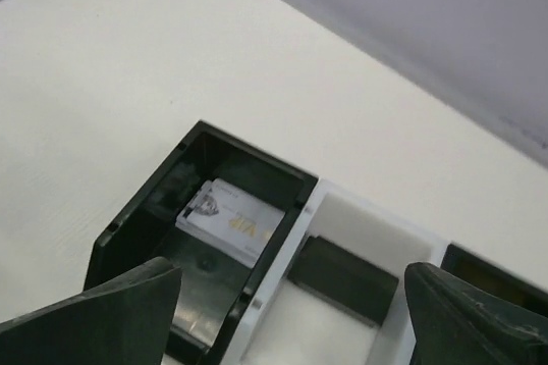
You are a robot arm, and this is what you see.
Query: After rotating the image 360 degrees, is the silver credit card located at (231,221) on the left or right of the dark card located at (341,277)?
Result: left
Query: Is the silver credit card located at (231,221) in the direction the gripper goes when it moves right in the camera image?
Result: no
